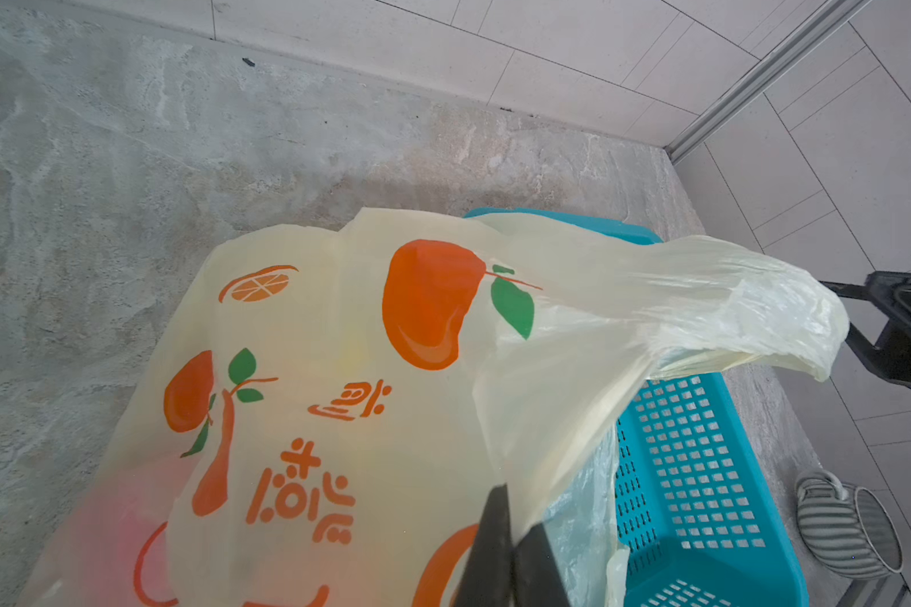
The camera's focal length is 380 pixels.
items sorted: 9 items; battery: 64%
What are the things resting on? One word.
Floor
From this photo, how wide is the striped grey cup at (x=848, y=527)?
I'd say 0.129 metres.
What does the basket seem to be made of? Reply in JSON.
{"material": "plastic"}
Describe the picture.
A gripper is near a pale plastic bag printed with orange fruit, which lies partly over a teal basket on a grey floor by a tiled wall.
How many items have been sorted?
9 items
